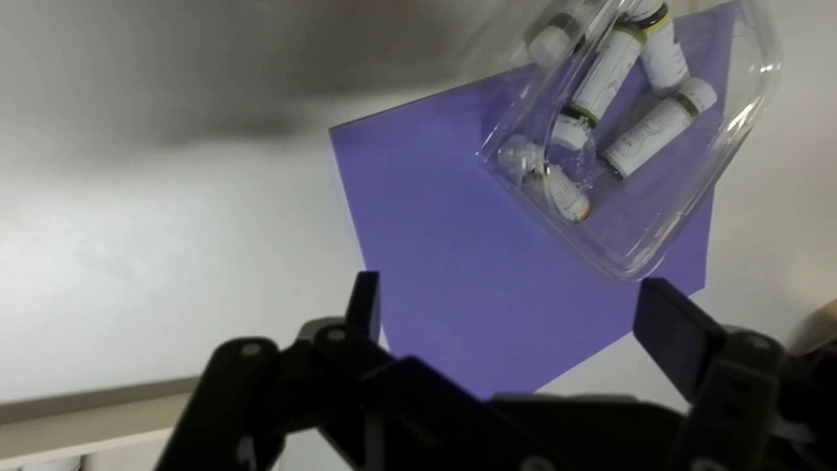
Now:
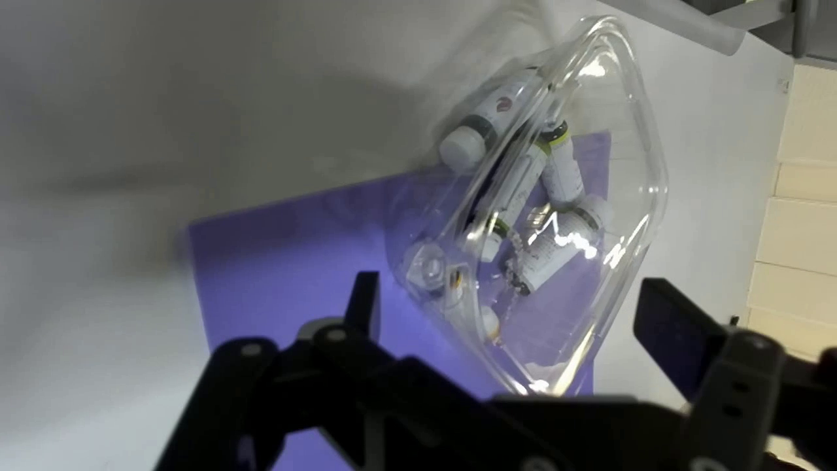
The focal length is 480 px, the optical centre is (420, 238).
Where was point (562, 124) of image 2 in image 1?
[661, 8]
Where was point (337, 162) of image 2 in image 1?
[437, 71]
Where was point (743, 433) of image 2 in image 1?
on the gripper
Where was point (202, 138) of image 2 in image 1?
[333, 64]
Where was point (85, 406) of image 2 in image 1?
[279, 254]
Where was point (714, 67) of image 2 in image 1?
out of view
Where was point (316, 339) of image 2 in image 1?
on the gripper
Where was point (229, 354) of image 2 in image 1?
on the gripper
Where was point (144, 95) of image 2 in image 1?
[291, 37]
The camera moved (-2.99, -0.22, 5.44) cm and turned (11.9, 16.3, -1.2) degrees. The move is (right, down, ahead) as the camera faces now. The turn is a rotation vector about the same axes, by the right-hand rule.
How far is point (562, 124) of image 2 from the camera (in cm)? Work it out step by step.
In image 1: (661, 8)
Lens distortion: small
Corrected for the turn = (661, 8) rotated by (-11.9, -16.3, 1.2) degrees = (500, 139)
Shift in x = 500 - 562 = -62 px
Pixels from centre = 500 - 420 = 80 px
Depth = (focal length * move right - pixels from centre * move ahead) / shift = (480 * (-2.99) - 80 * 5.44) / (-62) = (-1435.2 - 435.2) / (-62) = -1870.4 / (-62) = 30.2 cm
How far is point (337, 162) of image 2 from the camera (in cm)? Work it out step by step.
In image 1: (437, 71)
Lens distortion: small
Corrected for the turn = (437, 71) rotated by (-11.9, -16.3, 1.2) degrees = (302, 173)
Shift in x = 302 - 337 = -35 px
Pixels from centre = 302 - 420 = -118 px
Depth = (focal length * move right - pixels from centre * move ahead) / shift = (480 * (-2.99) - (-118) * 5.44) / (-35) = (-1435.2 - (-641.92)) / (-35) = -793.28 / (-35) = 22.7 cm
